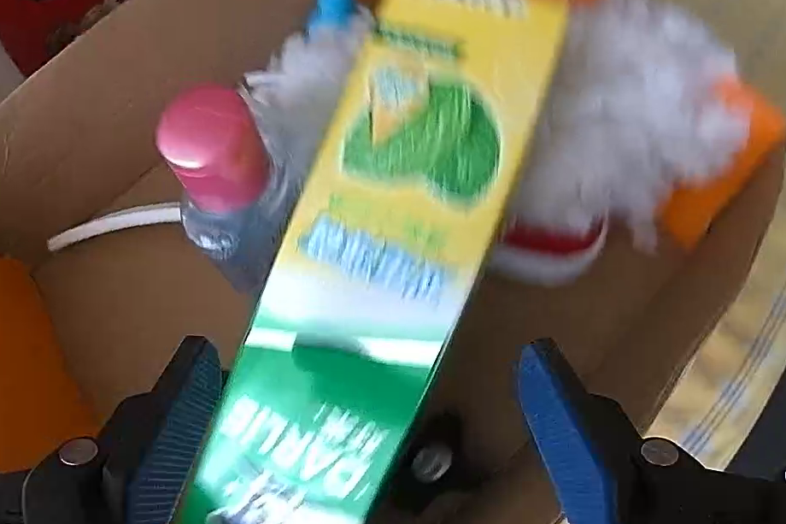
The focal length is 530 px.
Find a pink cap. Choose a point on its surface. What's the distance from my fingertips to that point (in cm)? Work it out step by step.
Where the fingertips would meet: at (366, 349), depth ≈ 13.1 cm
Pink cap: at (212, 149), depth ≈ 14.0 cm
Ahead = object depth - fingertip depth = 14.0 - 13.1 = 0.9 cm
Right of the fingertips ≈ -4.2 cm
Down from the fingertips ≈ -5.2 cm
Distance = √(ahead² + right² + down²) = √(0.9² + (-4.2)² + (-5.2)²) = 6.7 cm
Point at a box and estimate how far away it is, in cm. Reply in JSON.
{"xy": [41, 341], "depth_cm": 23.5}
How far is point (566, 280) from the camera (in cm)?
23.6
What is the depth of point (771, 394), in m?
0.201
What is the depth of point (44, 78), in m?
0.229
